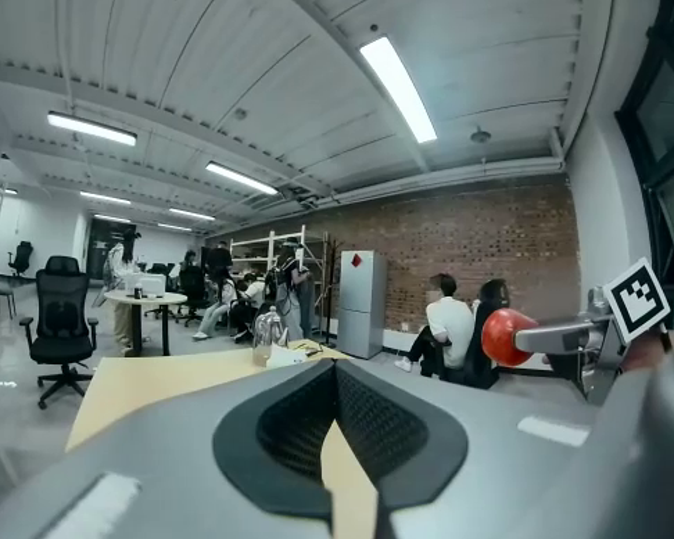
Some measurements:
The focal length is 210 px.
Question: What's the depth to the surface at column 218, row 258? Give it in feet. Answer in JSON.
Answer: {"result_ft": 11.5}

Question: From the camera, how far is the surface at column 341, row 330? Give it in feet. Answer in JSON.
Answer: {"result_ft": 9.6}

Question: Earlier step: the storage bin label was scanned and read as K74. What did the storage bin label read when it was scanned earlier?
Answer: K74

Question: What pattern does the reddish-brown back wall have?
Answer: A brick pattern

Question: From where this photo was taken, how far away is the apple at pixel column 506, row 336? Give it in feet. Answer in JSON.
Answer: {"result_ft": 0.7}

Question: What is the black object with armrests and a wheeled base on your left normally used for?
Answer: Sitting on

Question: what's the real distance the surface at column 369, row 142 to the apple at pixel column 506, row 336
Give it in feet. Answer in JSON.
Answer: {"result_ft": 9.1}

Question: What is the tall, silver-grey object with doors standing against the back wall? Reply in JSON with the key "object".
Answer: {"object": "refrigerator"}

